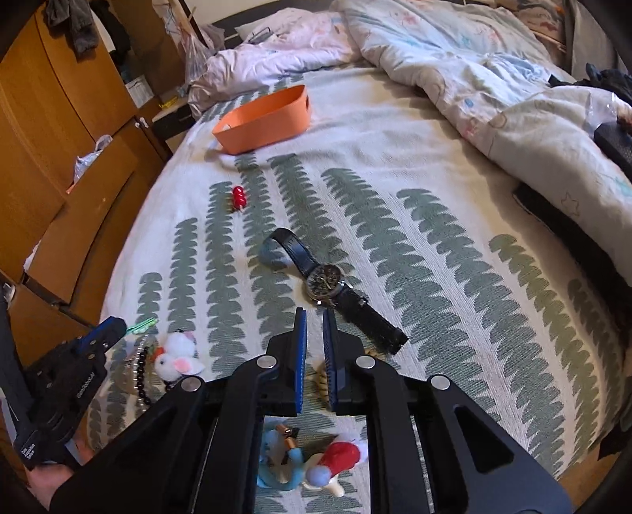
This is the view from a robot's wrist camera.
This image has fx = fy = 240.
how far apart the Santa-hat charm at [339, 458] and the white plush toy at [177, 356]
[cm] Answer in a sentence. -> A string stretched from the Santa-hat charm at [339, 458] to the white plush toy at [177, 356] would measure 17.7 cm.
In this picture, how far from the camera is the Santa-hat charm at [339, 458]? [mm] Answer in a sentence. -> Relative to the camera, the Santa-hat charm at [339, 458] sits at a depth of 120 mm.
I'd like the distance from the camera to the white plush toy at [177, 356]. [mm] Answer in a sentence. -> The depth of the white plush toy at [177, 356] is 203 mm.
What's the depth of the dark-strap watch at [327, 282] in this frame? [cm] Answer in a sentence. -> In camera coordinates, the dark-strap watch at [327, 282] has a depth of 22.1 cm.
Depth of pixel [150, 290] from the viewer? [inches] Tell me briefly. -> Looking through the camera, pixel [150, 290] is about 11.5 in away.
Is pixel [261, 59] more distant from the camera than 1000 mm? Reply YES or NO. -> NO
